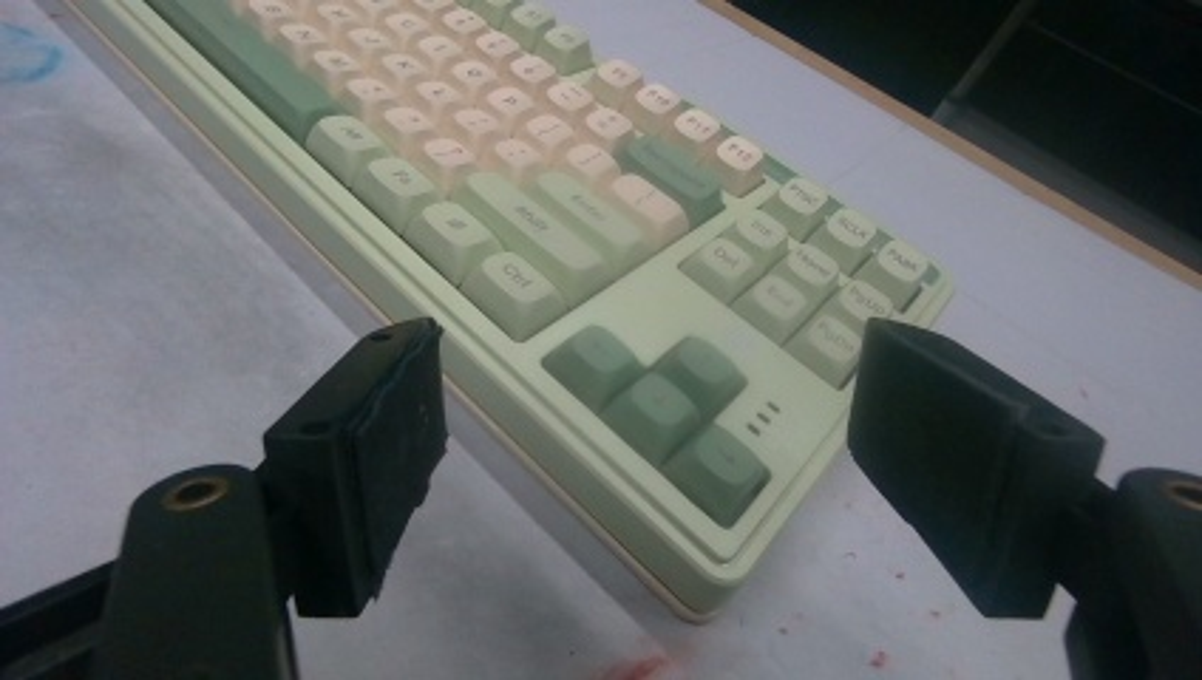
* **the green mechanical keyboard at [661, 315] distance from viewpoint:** 0.167 meters
